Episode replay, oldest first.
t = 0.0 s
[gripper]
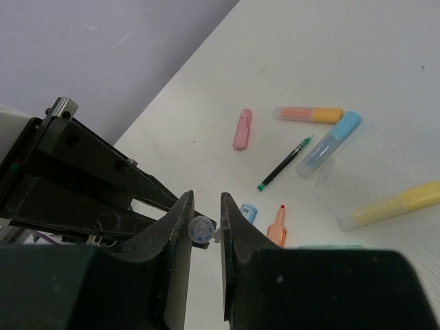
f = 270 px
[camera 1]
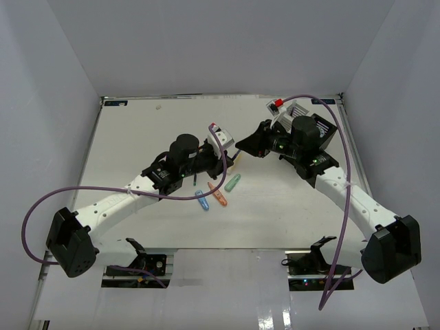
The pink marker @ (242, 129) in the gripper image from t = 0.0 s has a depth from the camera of 50.3 cm.
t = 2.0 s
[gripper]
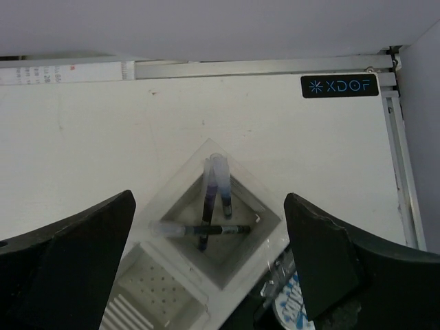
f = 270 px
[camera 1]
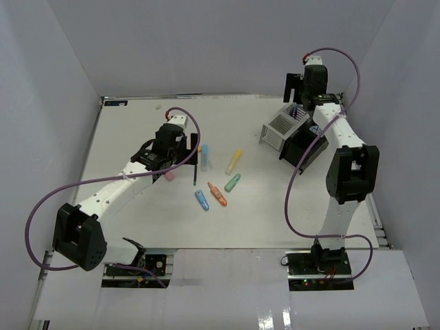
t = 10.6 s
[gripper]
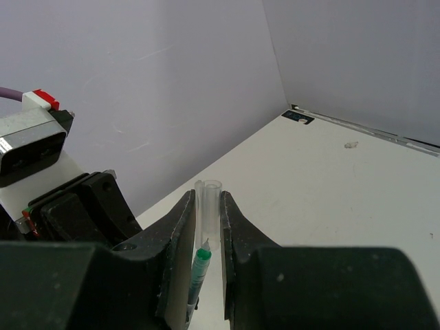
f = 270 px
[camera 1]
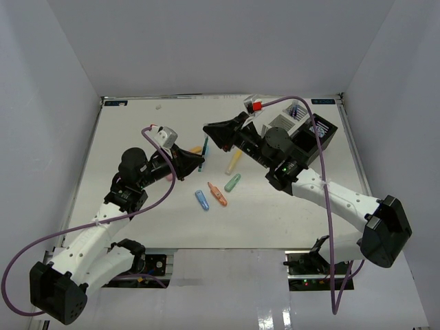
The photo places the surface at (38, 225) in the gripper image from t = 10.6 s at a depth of 17.4 cm.
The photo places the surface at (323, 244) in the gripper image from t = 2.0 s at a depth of 9.7 cm.
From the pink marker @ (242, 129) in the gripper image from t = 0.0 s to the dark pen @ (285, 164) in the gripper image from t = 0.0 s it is 11.6 cm.
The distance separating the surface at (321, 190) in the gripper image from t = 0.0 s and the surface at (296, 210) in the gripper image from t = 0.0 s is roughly 4.6 cm.
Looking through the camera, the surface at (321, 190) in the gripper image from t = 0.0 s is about 38.7 cm away.
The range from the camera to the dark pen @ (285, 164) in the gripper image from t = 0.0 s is 43.2 cm.
